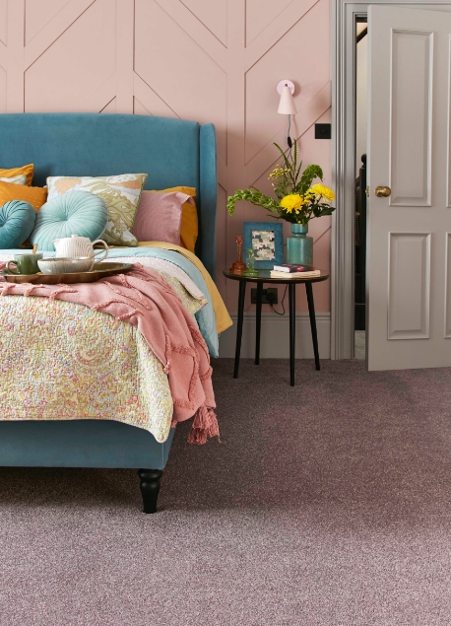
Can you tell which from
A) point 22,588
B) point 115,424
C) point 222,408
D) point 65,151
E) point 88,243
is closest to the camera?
point 22,588

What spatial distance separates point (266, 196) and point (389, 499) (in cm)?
212

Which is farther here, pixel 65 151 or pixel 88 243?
pixel 65 151

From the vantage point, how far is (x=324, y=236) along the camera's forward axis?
3.56m

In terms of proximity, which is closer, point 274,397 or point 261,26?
point 274,397

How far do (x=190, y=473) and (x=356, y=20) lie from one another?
2.93 metres

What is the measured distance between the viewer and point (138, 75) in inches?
137

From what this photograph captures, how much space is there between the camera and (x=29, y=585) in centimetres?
129

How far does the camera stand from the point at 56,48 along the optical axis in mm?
3457

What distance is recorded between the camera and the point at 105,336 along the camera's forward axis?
1462 mm

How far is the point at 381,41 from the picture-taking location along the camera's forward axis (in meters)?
3.21

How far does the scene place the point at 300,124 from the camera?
3521mm

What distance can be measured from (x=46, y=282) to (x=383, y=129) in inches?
90.7

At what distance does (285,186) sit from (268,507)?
86.4 inches

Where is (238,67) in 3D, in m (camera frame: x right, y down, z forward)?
(0.08, -1.43, 3.48)

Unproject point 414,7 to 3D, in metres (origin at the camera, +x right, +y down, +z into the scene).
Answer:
(1.09, -1.77, 3.45)

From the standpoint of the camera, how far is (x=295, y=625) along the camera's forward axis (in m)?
1.16

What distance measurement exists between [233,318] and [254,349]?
0.22 metres

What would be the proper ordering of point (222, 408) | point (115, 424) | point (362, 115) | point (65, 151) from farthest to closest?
point (362, 115) > point (65, 151) > point (222, 408) > point (115, 424)

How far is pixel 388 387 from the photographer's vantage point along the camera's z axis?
9.66ft

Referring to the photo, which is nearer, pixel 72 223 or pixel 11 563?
pixel 11 563

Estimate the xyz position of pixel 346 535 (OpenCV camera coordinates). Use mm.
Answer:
(302, 557, 1498)

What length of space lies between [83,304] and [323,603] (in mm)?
871
